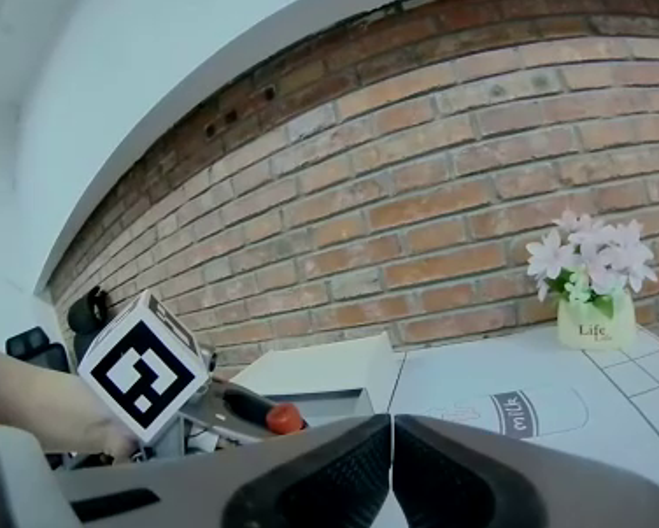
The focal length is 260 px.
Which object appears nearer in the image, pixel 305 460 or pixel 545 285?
pixel 305 460

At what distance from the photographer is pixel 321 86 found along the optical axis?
520mm

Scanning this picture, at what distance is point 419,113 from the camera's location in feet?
1.455

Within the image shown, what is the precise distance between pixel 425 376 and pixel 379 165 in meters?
0.392

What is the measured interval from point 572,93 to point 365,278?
53.8 centimetres

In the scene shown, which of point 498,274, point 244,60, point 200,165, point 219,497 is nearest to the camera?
point 219,497

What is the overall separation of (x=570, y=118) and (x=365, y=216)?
16.97 inches

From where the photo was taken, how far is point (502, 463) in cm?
4.7

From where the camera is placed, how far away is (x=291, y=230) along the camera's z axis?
595mm

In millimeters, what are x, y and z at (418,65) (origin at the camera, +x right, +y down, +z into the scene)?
(150, -385, 430)

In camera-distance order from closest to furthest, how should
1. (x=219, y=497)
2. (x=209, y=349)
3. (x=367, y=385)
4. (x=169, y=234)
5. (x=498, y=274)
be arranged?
(x=219, y=497)
(x=209, y=349)
(x=367, y=385)
(x=498, y=274)
(x=169, y=234)

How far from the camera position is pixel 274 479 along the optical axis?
0.053 m

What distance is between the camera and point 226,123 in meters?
0.641

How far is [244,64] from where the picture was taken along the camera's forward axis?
0.524 m

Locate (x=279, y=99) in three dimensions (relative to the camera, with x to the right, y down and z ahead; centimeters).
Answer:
(-12.4, -37.1, 56.7)

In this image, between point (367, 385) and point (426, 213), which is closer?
point (367, 385)

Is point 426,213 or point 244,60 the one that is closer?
point 426,213

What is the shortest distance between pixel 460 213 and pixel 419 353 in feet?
0.928

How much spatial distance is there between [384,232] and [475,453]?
468 millimetres

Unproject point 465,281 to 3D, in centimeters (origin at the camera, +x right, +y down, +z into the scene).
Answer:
(24.9, 3.0, 44.4)

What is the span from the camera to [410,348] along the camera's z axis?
1.664 feet

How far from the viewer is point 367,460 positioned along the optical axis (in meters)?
0.072

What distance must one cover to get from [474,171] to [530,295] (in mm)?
252
